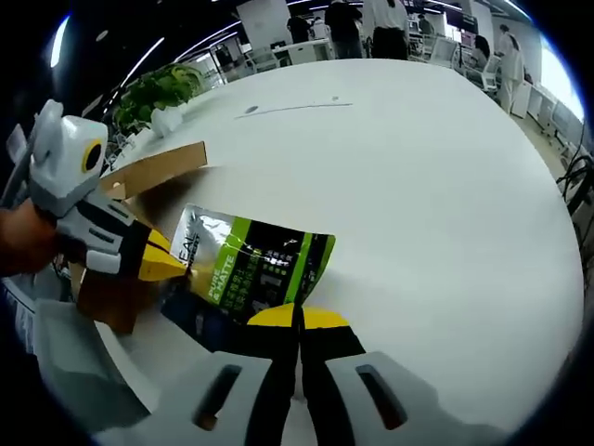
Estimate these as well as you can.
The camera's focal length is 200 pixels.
Identify whichever of pixel [190, 111] and pixel [333, 135] lies farther from the camera.
pixel [190, 111]
distance from camera to pixel [240, 74] (cm)?
385.0
How much distance separates the camera from pixel [253, 354] (cm)?
6.1
How far is pixel [382, 310] from where the picture was taken (cm)?
12.4
Pixel [162, 352] is how far from the camera (cm)?
13.6
